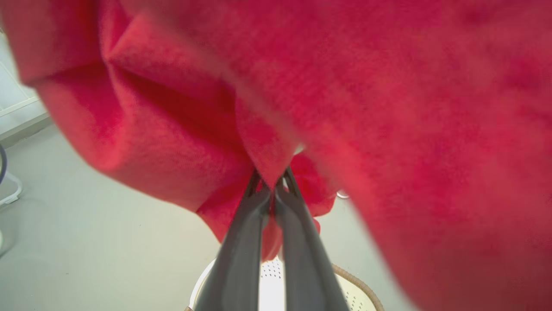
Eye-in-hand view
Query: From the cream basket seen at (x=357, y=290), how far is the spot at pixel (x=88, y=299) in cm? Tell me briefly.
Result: Approximately 62.9 centimeters.
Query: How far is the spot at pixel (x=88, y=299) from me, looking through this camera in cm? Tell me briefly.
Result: Around 49.0 centimeters.
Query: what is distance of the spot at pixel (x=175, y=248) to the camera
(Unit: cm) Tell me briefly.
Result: 57.7 centimeters.
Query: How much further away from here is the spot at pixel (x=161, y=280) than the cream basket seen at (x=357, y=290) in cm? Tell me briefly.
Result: The spot at pixel (x=161, y=280) sits 19.2 centimeters further back.
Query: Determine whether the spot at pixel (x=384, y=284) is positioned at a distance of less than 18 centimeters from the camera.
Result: no
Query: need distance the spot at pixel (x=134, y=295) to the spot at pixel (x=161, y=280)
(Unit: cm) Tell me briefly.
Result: roughly 6.4 centimeters
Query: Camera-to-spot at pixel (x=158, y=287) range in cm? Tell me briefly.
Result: Roughly 50.5 centimeters.
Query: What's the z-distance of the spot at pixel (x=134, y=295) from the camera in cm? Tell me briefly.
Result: That's 48.9 centimeters.
